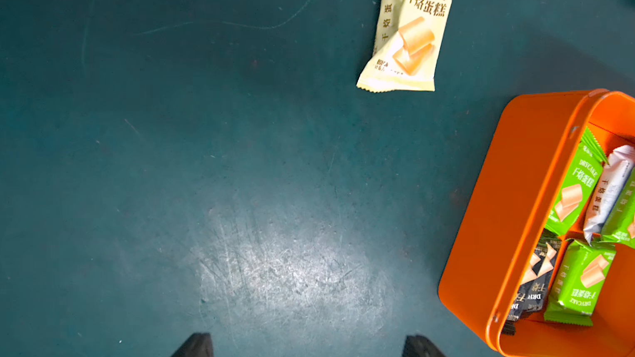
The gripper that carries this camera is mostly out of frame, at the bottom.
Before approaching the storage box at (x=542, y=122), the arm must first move 15.9 centimetres to the right and 4.3 centimetres up.
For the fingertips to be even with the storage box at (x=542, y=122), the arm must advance 12.9 centimetres.
